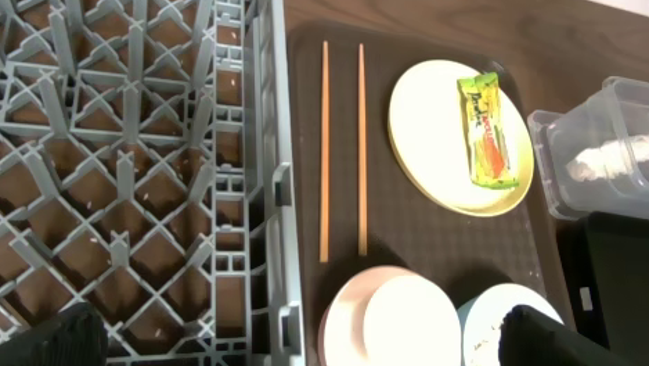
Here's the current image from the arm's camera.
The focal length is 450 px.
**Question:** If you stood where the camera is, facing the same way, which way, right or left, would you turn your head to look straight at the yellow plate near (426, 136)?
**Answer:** right

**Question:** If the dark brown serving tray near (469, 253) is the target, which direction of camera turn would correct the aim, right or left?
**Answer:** right

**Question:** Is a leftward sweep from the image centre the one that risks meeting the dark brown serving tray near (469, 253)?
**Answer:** no

